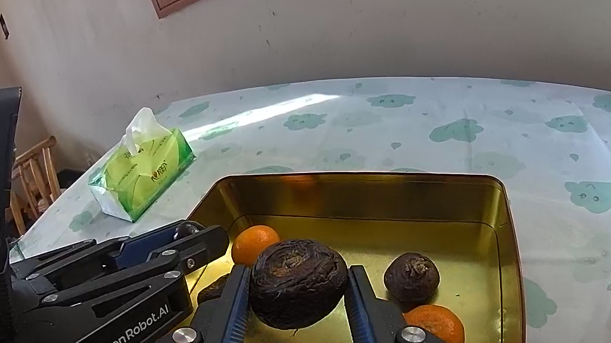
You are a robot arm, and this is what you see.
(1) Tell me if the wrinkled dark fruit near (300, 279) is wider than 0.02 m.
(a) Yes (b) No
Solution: a
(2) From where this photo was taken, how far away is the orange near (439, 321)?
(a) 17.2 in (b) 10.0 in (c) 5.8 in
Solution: c
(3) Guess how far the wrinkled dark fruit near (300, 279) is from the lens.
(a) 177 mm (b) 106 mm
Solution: b
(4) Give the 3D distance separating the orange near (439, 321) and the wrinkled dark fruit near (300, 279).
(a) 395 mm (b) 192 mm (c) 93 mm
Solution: c
